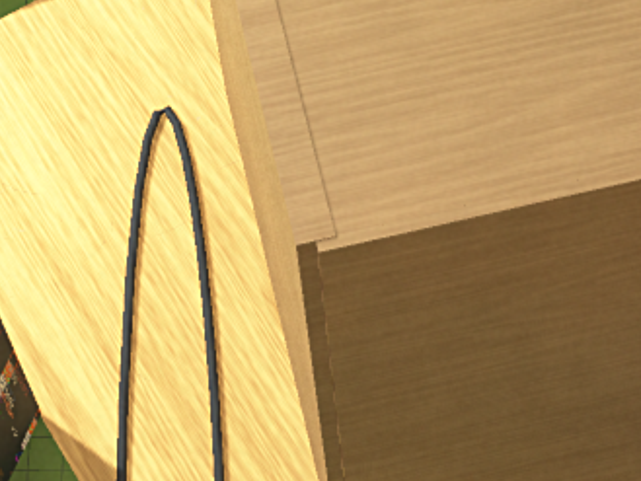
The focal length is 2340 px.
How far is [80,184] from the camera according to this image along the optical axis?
1.023 meters

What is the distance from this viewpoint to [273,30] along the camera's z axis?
69.2cm

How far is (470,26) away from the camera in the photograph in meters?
0.690

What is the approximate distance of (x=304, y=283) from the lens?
0.687m

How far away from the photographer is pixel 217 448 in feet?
3.161

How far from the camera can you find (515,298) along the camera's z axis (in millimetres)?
724
